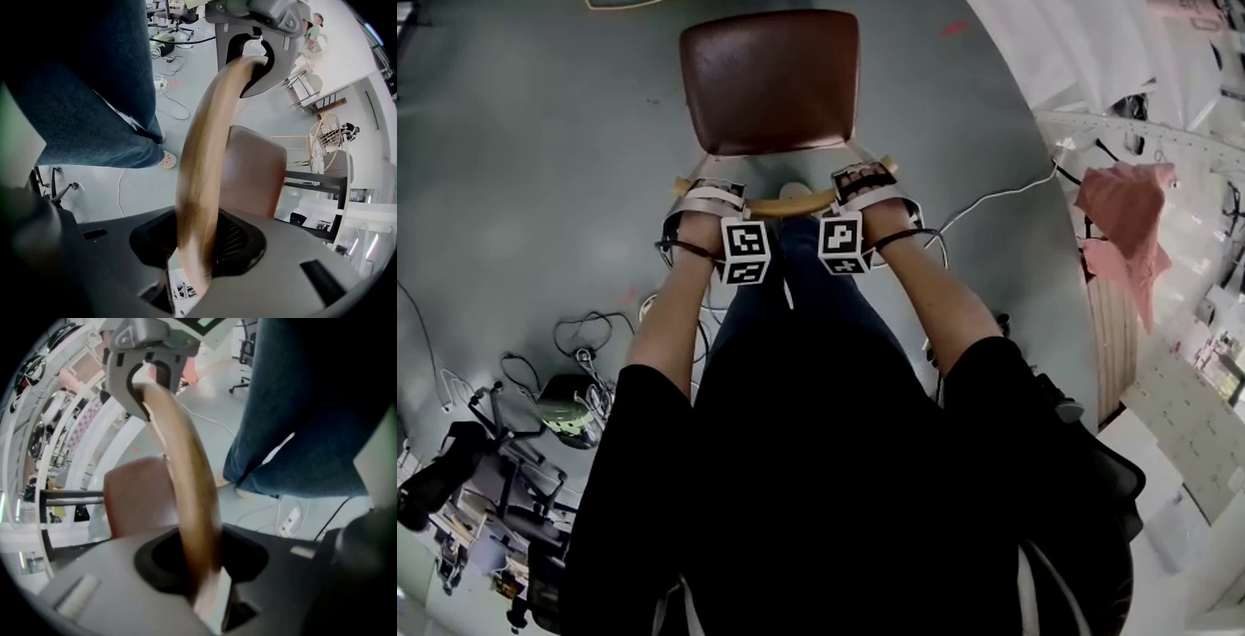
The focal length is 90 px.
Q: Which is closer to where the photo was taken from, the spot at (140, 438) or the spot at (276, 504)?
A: The spot at (276, 504)
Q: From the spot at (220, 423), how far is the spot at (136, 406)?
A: 86.7 centimetres
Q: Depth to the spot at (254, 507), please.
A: 62.8 centimetres
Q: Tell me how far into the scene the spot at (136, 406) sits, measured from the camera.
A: 8.4 centimetres
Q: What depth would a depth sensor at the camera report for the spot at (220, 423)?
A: 79.3 centimetres
